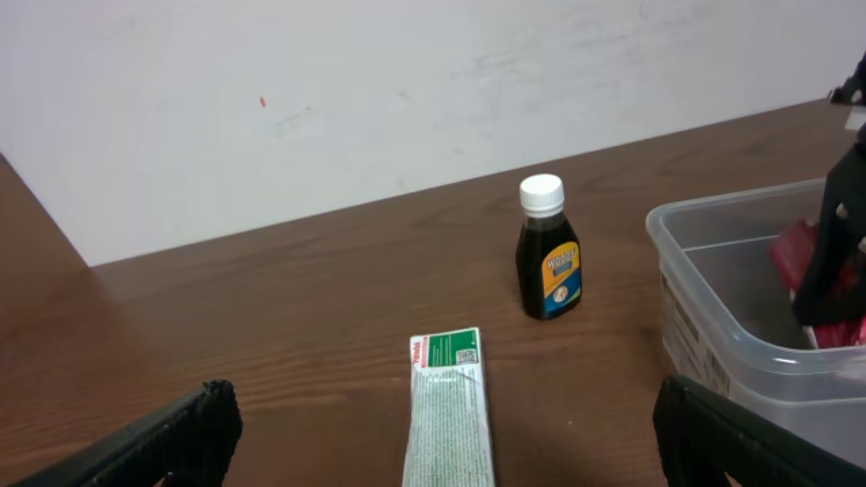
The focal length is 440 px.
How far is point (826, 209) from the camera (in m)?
0.201
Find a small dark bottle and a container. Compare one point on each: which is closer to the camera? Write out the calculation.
Small dark bottle: pixel (548, 245), depth ≈ 31.5 cm
Container: pixel (735, 340), depth ≈ 17.6 cm
Compare the depths: 17.6 < 31.5
Closer to the camera: container
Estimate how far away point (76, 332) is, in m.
0.503
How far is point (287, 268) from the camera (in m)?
0.517
